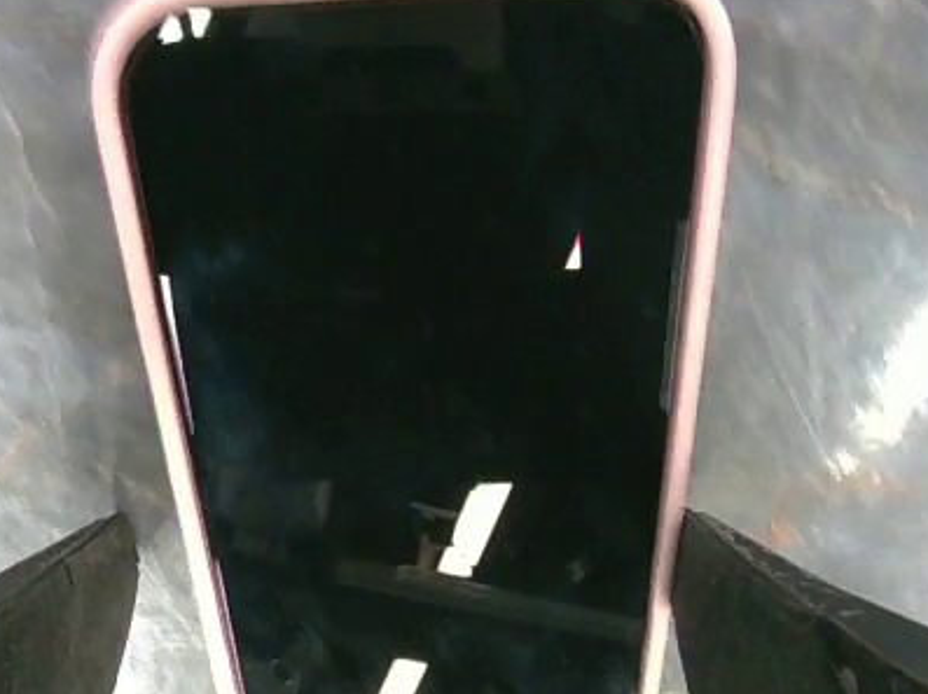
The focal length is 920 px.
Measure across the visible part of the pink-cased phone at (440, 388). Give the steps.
Actual span ~ 8.0 cm
Edges: (154, 408), (700, 371)
Apparent span = sqrt((700 - 154)**2 + (408 - 371)**2) = 547 px
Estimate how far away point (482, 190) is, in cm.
11.8
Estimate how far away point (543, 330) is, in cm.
12.8
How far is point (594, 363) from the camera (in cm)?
13.1
